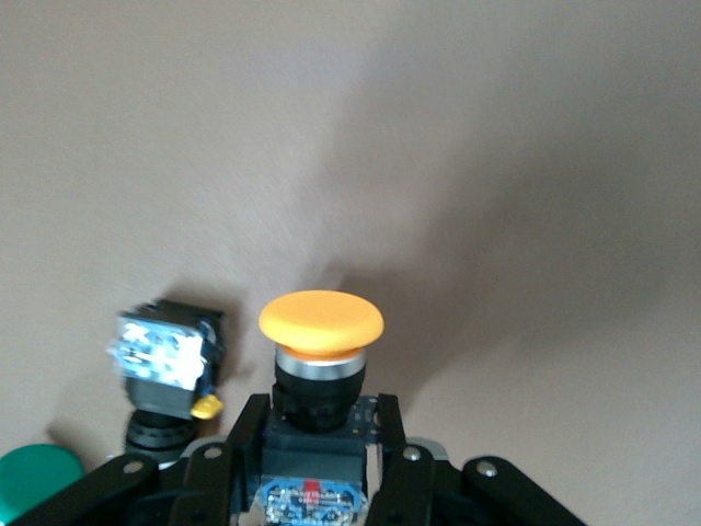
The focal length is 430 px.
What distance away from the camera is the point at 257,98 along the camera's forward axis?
17.2cm

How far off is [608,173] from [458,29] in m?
0.08

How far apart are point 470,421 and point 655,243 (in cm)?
10.7

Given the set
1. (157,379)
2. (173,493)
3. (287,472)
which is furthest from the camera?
(157,379)

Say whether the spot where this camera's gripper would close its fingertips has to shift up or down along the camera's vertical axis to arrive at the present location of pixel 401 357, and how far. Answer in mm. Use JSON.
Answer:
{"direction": "up", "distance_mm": 19}

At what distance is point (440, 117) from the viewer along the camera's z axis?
6.63 inches

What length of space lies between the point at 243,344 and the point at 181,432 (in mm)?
43

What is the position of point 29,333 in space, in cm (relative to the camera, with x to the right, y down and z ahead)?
(-15.1, 3.2, 19.6)

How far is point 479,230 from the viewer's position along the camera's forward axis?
0.573ft

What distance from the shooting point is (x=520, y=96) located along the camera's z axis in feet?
0.54

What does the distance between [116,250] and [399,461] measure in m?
0.15

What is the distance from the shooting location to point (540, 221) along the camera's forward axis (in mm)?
172

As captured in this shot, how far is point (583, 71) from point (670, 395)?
0.460 ft

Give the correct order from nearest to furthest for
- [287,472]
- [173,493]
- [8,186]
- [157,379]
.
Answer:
[173,493], [287,472], [157,379], [8,186]

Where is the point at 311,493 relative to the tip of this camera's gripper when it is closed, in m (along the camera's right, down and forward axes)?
(-0.002, 0.012, -0.032)

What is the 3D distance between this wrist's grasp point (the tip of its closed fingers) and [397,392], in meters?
0.04

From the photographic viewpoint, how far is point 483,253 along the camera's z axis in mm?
176

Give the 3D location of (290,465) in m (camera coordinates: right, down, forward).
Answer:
(-0.019, 0.062, 0.130)

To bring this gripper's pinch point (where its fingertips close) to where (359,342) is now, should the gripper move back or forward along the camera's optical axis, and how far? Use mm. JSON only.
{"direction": "back", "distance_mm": 41}

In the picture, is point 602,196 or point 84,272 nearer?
point 602,196

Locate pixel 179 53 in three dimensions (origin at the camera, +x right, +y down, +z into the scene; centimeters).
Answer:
(-7.1, -8.6, 17.1)

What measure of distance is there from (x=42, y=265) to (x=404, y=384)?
0.563ft

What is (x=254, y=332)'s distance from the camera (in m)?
0.19

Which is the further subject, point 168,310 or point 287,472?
point 168,310

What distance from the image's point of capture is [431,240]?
0.580ft

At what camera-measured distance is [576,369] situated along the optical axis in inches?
7.15
